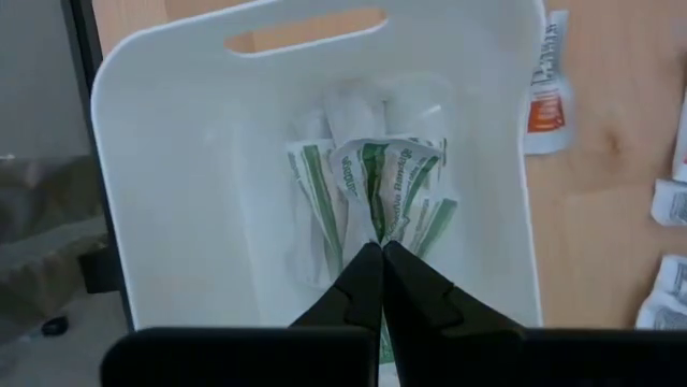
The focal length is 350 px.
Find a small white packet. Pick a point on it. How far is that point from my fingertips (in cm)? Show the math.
Where the fingertips would meet: pixel (378, 254), depth ≈ 10.9 cm
Small white packet: pixel (669, 208), depth ≈ 16.0 cm
Forward = object depth - fingertip depth = 16.0 - 10.9 = 5.1 cm
Right of the fingertips ≈ 14.0 cm
Down from the fingertips ≈ -1.2 cm
Distance = √(forward² + right² + down²) = √(5.1² + 14.0² + (-1.2)²) = 14.9 cm
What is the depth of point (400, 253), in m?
0.094
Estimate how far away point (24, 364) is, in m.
1.145
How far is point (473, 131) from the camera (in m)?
0.163
